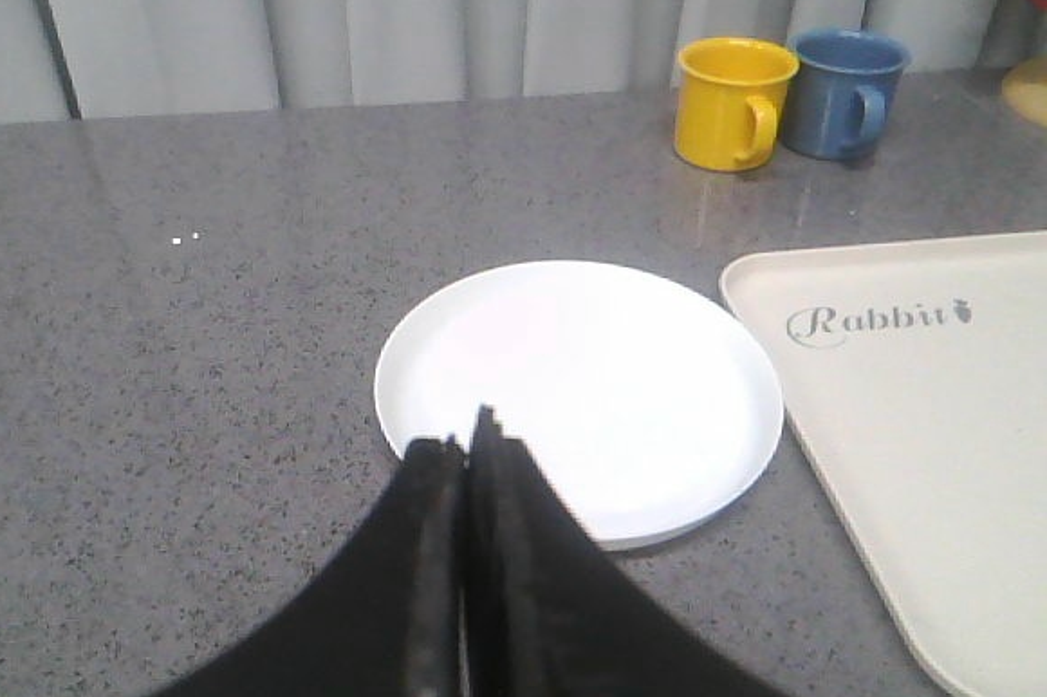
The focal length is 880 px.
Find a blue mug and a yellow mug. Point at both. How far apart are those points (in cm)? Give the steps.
Blue mug: pixel (840, 96), depth ≈ 57.4 cm
Yellow mug: pixel (735, 82), depth ≈ 55.6 cm
Gap across the image ≈ 7.3 cm
Depth gap = 57.4 − 55.6 = 1.8 cm
Distance = √(gap across the image² + depth gap²) = √(7.3² + 1.8²) = 7.5 cm
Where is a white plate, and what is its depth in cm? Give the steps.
Pixel: (639, 394)
Edge pixels: (410, 313), (761, 469)
Size in pixels = √((761 − 410)² + (469 − 313)²) = 384 px
True size ≈ 18.4 cm
Distance = focal length × true size ÷ size in pixels = 880 × 18.4 ÷ 384 = 42.2 cm
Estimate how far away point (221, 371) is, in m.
0.452
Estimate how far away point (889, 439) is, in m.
0.398
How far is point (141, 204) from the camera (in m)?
0.585
